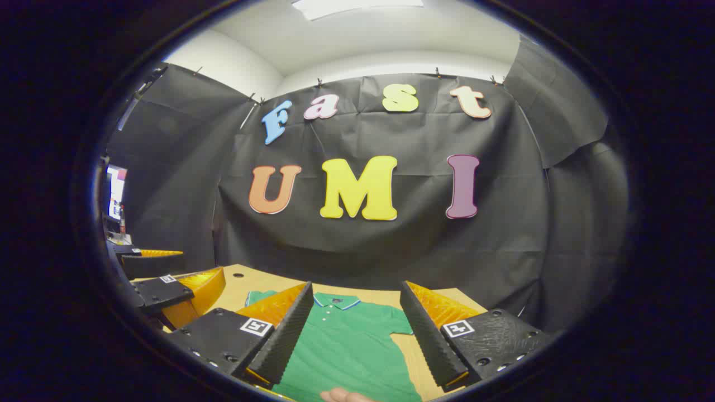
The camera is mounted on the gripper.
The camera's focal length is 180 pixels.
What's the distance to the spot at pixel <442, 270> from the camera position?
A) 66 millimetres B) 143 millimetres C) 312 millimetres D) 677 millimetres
D

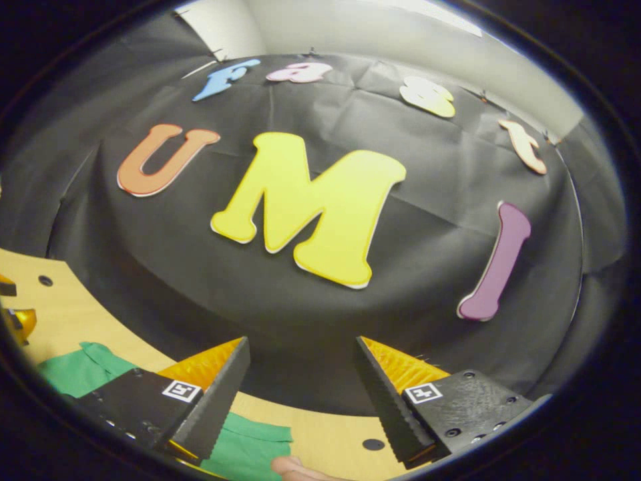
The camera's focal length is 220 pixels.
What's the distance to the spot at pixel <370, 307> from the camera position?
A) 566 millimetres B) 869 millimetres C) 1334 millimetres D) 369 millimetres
D

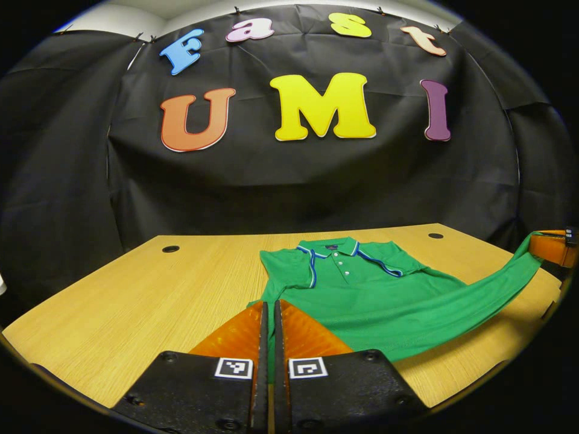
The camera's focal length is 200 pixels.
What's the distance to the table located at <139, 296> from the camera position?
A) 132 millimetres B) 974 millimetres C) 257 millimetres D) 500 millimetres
C

